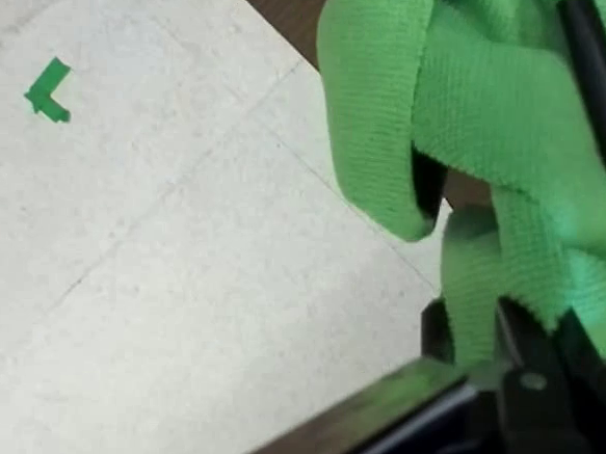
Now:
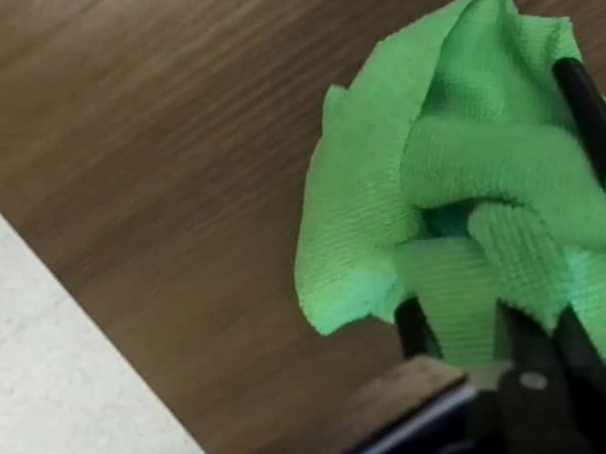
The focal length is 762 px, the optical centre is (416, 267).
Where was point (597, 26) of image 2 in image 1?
out of view
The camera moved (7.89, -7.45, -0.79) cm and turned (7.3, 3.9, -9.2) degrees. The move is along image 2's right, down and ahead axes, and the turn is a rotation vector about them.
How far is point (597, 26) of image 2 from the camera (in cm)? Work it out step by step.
Same point in image 1: out of view, so can't triangulate
Depth ≈ 30.2 cm
